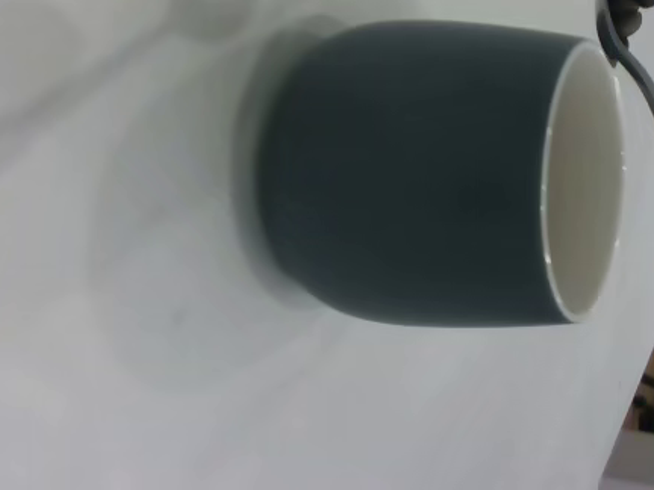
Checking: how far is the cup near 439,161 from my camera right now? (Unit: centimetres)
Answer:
Approx. 24.5cm
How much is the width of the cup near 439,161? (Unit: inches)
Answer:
Approx. 3.5in
